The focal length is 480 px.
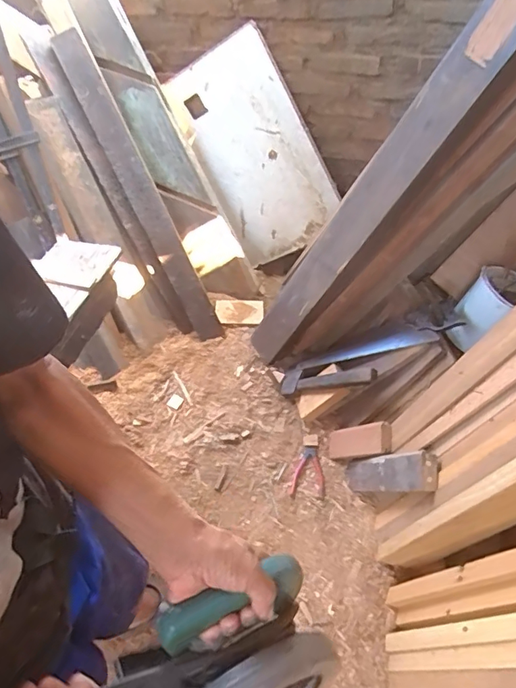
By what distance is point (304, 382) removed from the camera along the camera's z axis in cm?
138.3

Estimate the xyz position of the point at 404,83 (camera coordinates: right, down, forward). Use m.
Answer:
(0.389, -0.690, 1.275)

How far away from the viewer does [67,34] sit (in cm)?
123.9

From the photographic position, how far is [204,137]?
1462mm

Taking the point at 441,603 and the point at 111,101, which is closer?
the point at 441,603

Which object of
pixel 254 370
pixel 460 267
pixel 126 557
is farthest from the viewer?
pixel 254 370

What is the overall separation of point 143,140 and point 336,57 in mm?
571

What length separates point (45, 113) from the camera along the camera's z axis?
1.249 metres

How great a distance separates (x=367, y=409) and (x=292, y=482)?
290mm

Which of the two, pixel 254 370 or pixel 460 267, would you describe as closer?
pixel 460 267

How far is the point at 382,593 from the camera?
3.704ft

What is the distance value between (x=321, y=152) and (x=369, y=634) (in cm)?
131.0

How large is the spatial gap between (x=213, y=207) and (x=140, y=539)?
1.176 metres

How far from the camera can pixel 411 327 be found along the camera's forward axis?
4.082 ft

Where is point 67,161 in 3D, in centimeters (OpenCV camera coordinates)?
(-51.6, -49.2, 130.2)

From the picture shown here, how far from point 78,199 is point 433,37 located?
99.0 centimetres

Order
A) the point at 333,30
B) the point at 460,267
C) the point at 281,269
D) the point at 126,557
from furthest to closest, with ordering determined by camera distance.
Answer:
1. the point at 281,269
2. the point at 460,267
3. the point at 333,30
4. the point at 126,557

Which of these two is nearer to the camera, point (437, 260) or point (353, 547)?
point (353, 547)

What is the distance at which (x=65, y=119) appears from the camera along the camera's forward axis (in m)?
1.276

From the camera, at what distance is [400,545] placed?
3.584 ft

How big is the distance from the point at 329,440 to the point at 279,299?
0.420 metres

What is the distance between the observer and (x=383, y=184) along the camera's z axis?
1094 mm

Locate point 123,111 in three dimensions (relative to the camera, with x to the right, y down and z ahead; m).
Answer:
(-0.374, -0.650, 1.344)
